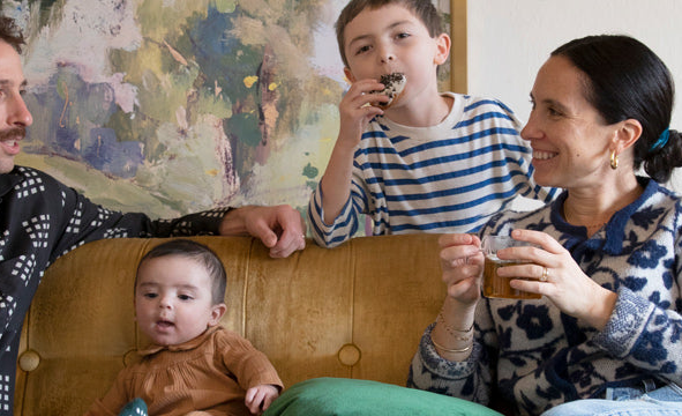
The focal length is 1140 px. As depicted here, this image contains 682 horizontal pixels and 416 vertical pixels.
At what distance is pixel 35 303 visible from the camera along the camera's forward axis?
2.35 m

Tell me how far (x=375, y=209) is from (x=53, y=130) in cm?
89

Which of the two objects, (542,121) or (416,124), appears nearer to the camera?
(542,121)

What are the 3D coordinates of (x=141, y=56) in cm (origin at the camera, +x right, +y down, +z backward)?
(-49, -37, -280)

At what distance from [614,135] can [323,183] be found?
0.63m

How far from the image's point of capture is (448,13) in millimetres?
2775

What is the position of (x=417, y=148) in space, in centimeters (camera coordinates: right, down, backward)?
(16, -12, -238)

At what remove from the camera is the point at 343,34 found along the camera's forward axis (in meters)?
2.44

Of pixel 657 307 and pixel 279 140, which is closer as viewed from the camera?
pixel 657 307

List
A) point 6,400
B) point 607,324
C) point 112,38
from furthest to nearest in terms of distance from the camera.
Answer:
point 112,38 > point 6,400 > point 607,324

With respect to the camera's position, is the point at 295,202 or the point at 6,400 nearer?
the point at 6,400

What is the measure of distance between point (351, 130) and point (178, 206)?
0.79 m

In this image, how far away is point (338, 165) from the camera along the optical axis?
2.24 m

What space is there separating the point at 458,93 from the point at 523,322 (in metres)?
0.94

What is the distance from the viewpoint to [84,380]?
231 centimetres

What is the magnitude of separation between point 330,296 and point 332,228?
14 centimetres

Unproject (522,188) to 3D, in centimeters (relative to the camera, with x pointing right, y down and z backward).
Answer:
(38, -4, -239)

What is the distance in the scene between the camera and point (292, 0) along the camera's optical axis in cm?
278

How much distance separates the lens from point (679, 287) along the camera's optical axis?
1.81 m

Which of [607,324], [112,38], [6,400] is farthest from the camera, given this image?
[112,38]

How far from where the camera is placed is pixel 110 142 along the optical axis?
2823 mm

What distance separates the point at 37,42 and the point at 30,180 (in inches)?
24.7

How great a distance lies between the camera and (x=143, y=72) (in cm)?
280
